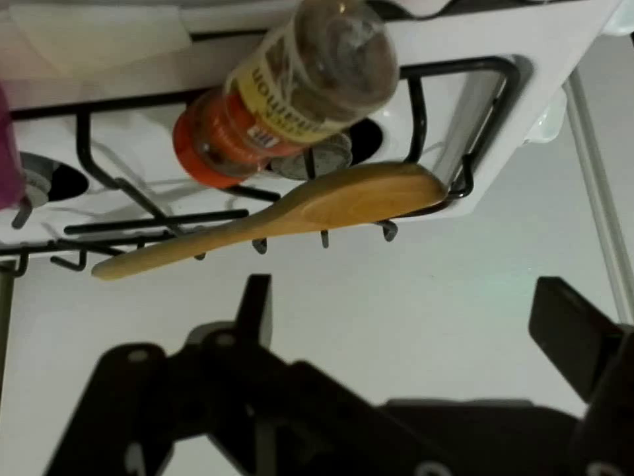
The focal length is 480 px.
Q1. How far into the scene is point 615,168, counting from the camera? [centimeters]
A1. 50.1 cm or so.

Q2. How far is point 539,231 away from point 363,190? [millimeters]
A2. Best guess: 305 mm.

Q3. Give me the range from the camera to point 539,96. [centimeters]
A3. Somewhere near 26.7 cm.

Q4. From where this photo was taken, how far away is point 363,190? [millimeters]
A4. It's roughly 272 mm from the lens.

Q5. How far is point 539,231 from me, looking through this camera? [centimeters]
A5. Roughly 50.0 cm.

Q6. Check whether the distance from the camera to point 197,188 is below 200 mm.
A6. No

